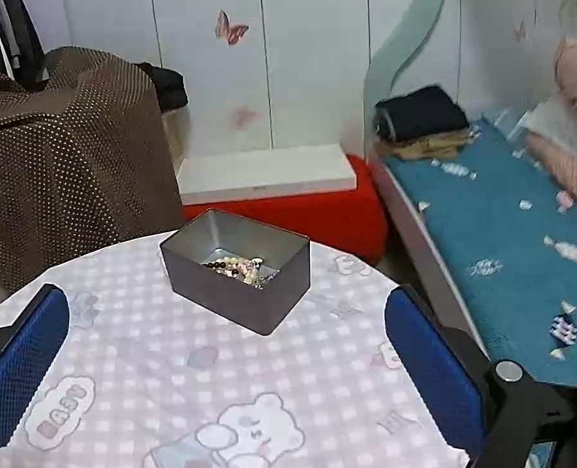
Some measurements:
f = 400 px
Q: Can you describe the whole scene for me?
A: A dark grey open box with a few small items inside sits on a pale checked cloth with cloud-like shapes. Behind it are a brown dotted cloth, a white panel above something red, and a pale wall with peeling patches. A teal patterned surface with some folded dark fabric is on the right, and parts of a gripper show at the lower edges.
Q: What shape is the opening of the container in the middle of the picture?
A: Its opening is rectangular.
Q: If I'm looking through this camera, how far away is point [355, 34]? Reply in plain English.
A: From where the picture was taken, point [355, 34] is about 1.33 metres away.
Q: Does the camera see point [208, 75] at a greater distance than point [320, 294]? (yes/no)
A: Yes
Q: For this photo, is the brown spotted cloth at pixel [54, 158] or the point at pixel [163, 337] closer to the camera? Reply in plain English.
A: Of the brown spotted cloth at pixel [54, 158] and the point at pixel [163, 337], the one in front from the camera's view is the point at pixel [163, 337].
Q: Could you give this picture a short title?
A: Open Box on a Patterned Cloth
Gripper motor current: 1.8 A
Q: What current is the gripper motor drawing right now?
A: 1.8 A
